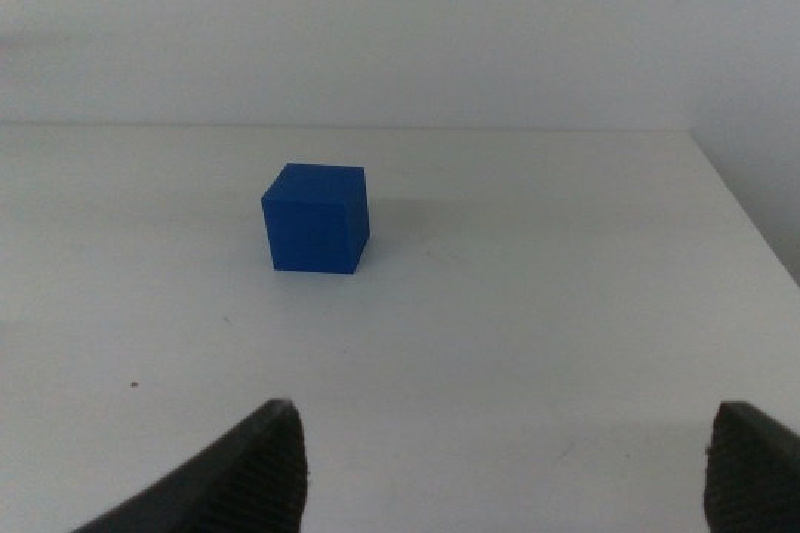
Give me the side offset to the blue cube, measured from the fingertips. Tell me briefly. Estimate: 10.3 cm left.
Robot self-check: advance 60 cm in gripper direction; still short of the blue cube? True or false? False
